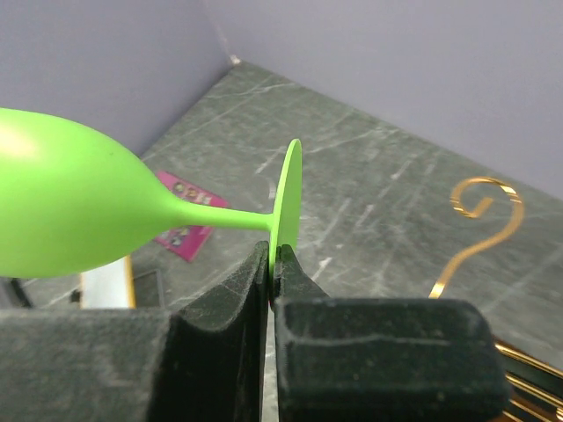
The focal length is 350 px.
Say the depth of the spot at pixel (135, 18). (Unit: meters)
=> Around 0.672 m
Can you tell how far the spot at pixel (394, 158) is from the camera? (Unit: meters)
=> Around 0.611 m
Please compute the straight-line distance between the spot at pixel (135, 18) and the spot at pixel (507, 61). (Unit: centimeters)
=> Around 65.2 cm
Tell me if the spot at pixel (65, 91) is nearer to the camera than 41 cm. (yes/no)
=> No
